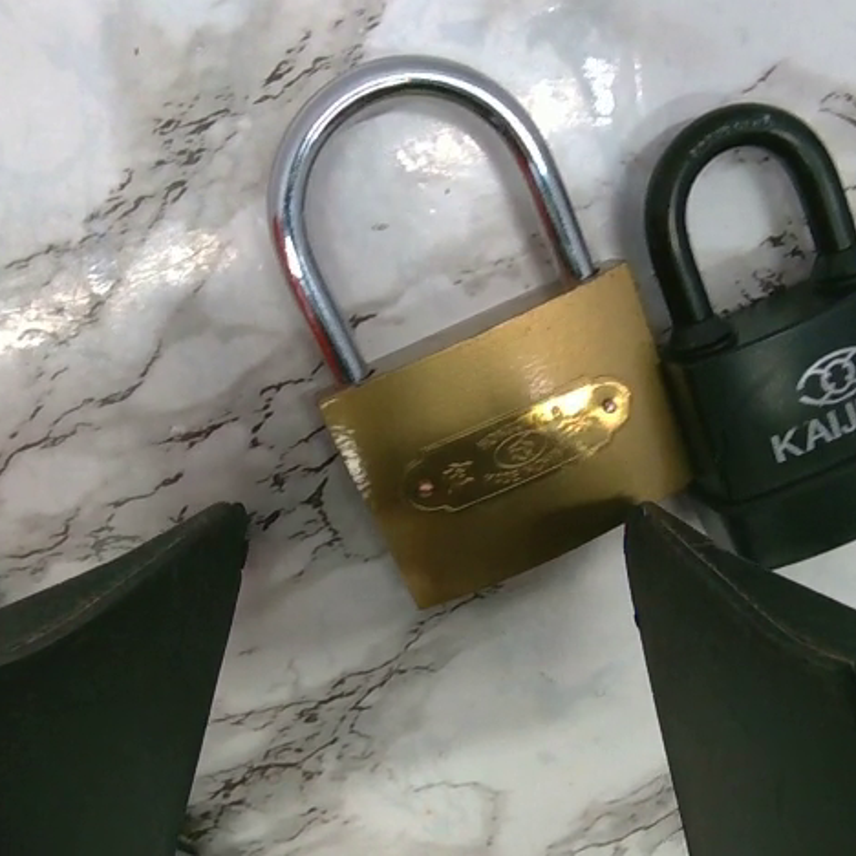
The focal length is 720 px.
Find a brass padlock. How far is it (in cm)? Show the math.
Position in the image: (502, 439)
Edge pixels: (355, 70), (568, 550)
Apparent span = √((568 − 355)² + (550 − 70)²) = 525 px
Actual span ≈ 10.2 cm
Depth = focal length × actual span / apparent span = 720 × 10.2 / 525 = 14.0 cm
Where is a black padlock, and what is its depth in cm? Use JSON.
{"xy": [822, 421], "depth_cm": 14.0}
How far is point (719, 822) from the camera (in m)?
0.095
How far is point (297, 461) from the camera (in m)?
0.152
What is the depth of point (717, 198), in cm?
14.9
